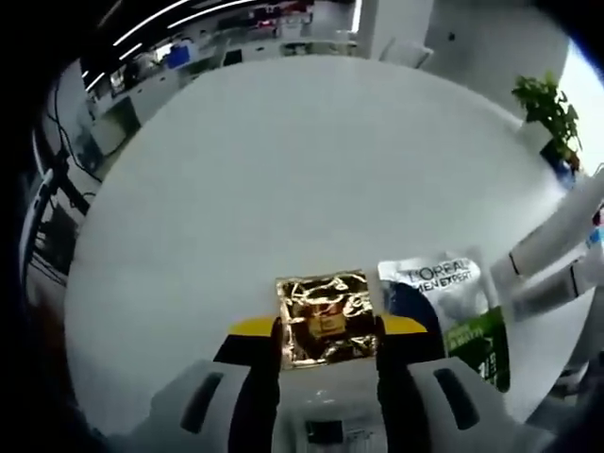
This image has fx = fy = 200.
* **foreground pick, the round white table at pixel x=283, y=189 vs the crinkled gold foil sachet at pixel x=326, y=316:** the crinkled gold foil sachet
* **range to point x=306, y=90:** 33.2 centimeters
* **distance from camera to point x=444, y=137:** 26.7 centimeters
